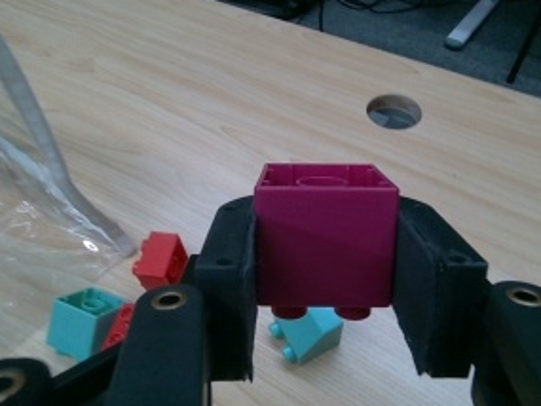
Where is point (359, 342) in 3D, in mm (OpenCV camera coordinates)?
(54, 84, 247)

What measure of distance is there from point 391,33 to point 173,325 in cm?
173.9

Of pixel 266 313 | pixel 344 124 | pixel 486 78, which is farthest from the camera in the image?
pixel 486 78

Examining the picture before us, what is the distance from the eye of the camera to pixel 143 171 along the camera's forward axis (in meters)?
0.344

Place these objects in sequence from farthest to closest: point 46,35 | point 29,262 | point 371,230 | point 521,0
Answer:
point 521,0, point 46,35, point 29,262, point 371,230

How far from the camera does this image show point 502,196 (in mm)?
305

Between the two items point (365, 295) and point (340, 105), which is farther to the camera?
point (340, 105)

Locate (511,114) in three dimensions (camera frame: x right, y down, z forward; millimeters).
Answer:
(216, -79, 358)

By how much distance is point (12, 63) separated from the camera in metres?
0.177

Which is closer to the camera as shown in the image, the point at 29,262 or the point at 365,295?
the point at 365,295

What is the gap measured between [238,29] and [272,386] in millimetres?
387

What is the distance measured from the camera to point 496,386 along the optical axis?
65 millimetres

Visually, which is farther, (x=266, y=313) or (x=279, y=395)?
(x=266, y=313)

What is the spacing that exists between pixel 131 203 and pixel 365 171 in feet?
0.825

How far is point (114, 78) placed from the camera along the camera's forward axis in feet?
1.403

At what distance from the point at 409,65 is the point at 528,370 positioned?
41.0 cm

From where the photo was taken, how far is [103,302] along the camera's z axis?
262mm

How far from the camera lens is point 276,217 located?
89 mm

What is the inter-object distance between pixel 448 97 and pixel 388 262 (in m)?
0.338

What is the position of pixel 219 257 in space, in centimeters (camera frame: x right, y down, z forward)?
(-0.9, 1.0, 7.3)

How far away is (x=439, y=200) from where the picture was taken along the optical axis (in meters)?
0.307

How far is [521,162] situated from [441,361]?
30.9cm

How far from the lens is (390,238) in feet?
0.290
